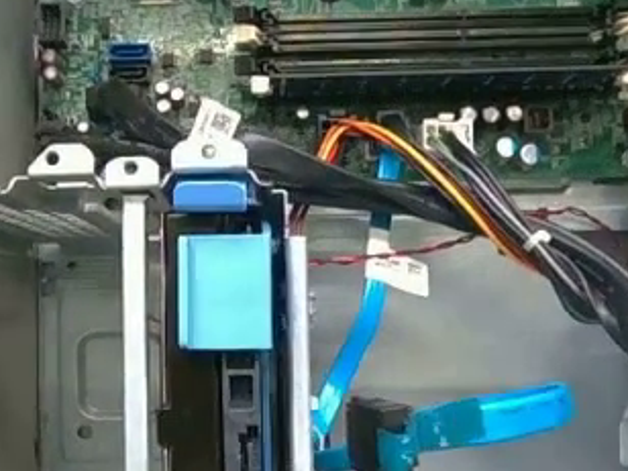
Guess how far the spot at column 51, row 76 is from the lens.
31.4 cm.

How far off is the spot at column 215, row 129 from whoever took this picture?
25.5 cm.

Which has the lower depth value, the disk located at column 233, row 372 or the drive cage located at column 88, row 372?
The disk.

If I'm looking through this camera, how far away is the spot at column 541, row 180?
34.0 cm.

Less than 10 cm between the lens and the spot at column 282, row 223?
No.

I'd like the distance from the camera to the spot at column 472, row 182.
28.3 cm.

